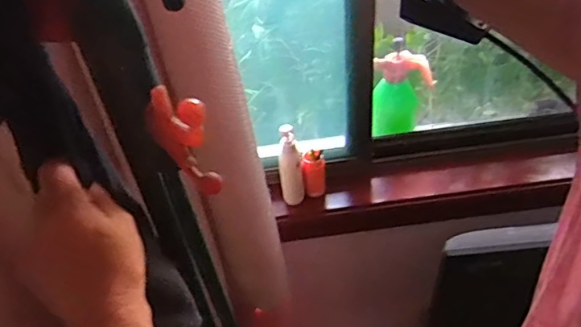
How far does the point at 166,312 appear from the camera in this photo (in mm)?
415

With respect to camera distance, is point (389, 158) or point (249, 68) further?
point (249, 68)

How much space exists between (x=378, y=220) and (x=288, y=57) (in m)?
0.607

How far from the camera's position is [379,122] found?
1.290m

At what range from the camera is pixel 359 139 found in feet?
3.957

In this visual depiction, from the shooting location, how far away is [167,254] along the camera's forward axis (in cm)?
42.5

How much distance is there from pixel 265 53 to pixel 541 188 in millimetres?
847

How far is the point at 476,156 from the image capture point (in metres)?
1.245

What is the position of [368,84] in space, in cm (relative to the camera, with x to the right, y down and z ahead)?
(16.8, -17.2, 112.7)

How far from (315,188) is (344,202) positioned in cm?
7.6

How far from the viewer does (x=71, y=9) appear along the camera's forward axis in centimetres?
32.5

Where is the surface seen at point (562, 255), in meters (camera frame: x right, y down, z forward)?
(0.146, 0.050, 0.280)

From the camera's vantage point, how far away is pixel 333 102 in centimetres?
159.3

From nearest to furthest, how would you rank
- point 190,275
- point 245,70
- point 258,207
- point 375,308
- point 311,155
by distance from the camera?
point 190,275 → point 258,207 → point 311,155 → point 245,70 → point 375,308

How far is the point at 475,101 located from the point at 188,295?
1211 millimetres

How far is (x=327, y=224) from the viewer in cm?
123.6

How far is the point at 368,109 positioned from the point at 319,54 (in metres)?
0.438

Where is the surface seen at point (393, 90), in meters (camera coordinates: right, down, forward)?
(0.246, -0.173, 1.238)

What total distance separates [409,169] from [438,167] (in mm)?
70

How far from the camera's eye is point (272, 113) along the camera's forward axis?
5.201ft

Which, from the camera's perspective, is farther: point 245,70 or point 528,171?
point 245,70

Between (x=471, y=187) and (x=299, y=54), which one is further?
(x=299, y=54)

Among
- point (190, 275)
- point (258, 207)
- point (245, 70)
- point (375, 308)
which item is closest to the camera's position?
point (190, 275)
